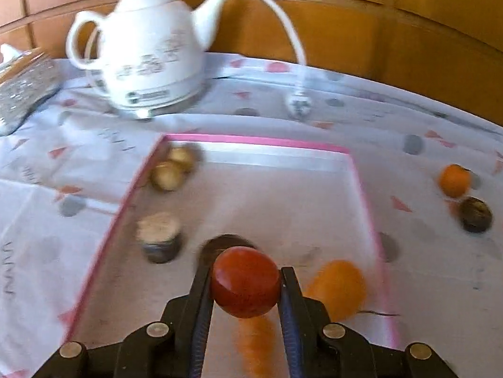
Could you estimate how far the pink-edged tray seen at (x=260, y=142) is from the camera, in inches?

10.9 in

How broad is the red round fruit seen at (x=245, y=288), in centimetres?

2.7 cm

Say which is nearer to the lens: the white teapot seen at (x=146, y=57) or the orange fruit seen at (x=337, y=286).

the orange fruit

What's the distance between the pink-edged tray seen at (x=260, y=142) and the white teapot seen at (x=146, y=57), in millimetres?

180 mm

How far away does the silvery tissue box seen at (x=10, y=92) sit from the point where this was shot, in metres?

0.337 m

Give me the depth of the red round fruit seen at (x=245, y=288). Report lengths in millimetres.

104 mm

